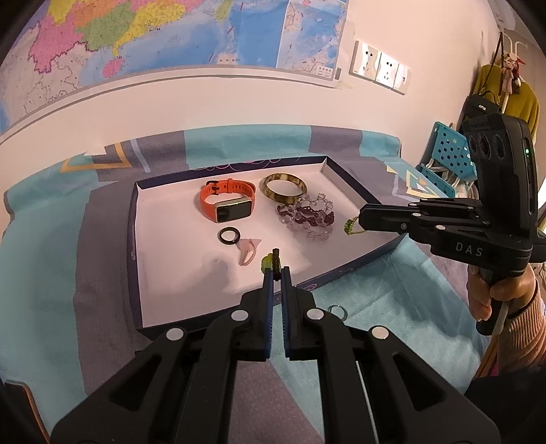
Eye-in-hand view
> in the frame, does the orange watch seen at <234, 208> sit left or right of the green charm seen at <347, 229>?
left
> Is the orange watch seen at <234, 208> wider than 0.026 m across?
yes
